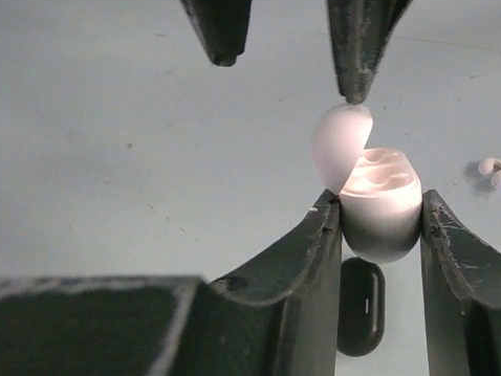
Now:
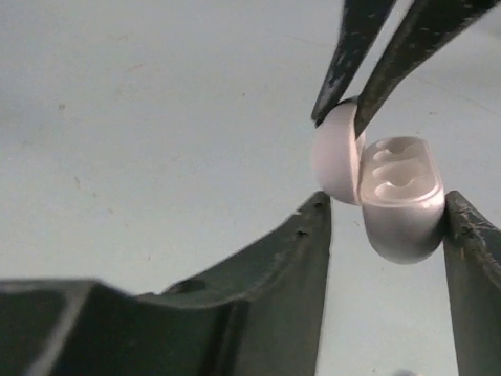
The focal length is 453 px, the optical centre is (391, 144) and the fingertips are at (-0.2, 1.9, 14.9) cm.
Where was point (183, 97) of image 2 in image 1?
[226, 115]
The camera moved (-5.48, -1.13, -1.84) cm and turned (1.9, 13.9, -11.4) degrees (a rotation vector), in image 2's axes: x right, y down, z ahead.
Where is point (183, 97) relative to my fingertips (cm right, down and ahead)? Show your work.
Match in image 1: (226, 115)
Lens distortion: small
With the camera's turn undone = (226, 115) rotated by (-1.9, -13.9, 11.4) degrees = (97, 79)
Parallax in x = 97 − 183 = -86 px
Pixels from centre = 97 − 391 = -294 px
Depth = (focal length × move right − pixels from centre × move ahead) ÷ parallax = (453 × (-5.48) − (-294) × (-1.84)) ÷ (-86) = (-2482.44 − 540.96) ÷ (-86) = -3023.4 ÷ (-86) = 35.2 cm
Right of the camera = (x − centre x) × depth ÷ focal length = (183 − 391) × 35.2 ÷ 453 = -16.2 cm
Down from the camera = (y − centre y) × depth ÷ focal length = (97 − 144) × 35.2 ÷ 453 = -3.7 cm
From the fingertips = (right, down, depth) − fingertips = (-16.2, -3.7, 35.2) − (-0.2, 1.9, 14.9) = (-16.0, -5.6, 20.3) cm
Between the fingers? no
